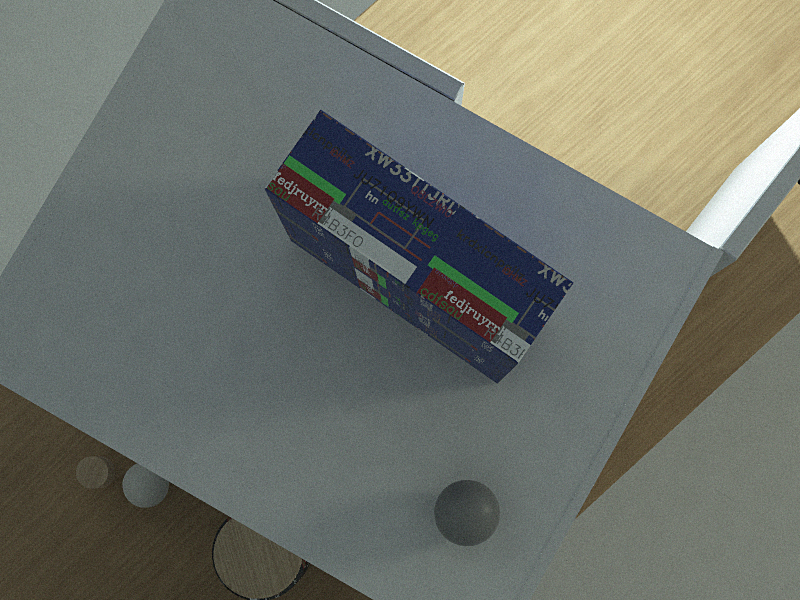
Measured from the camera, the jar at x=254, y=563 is 1.6 metres away.
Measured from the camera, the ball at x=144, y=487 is 1.7 metres away.
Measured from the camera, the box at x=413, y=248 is 1.0 metres away.
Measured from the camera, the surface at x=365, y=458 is 1.2 metres away.
